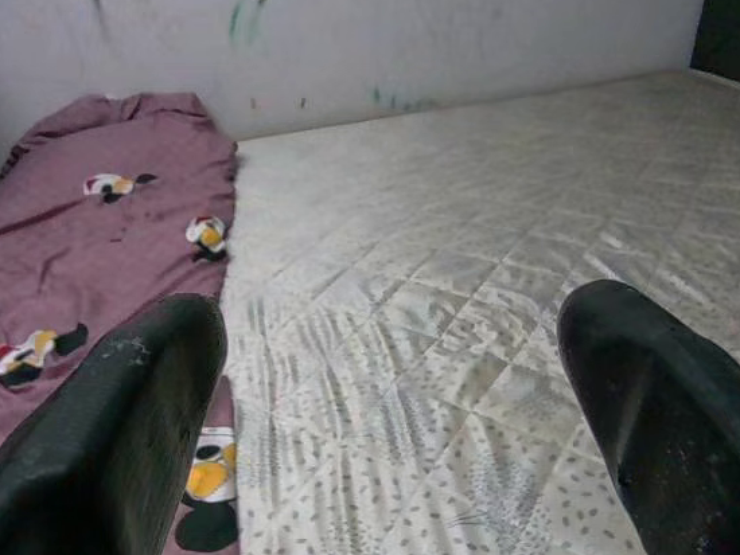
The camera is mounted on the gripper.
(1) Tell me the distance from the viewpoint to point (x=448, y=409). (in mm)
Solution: 560
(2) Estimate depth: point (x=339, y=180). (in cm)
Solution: 105.6
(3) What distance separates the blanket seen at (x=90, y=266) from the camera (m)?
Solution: 0.819
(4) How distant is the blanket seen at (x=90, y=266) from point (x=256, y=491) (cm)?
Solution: 49.5
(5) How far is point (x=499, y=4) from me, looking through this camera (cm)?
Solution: 128.5
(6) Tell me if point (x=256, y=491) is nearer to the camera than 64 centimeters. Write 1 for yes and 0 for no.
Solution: 1
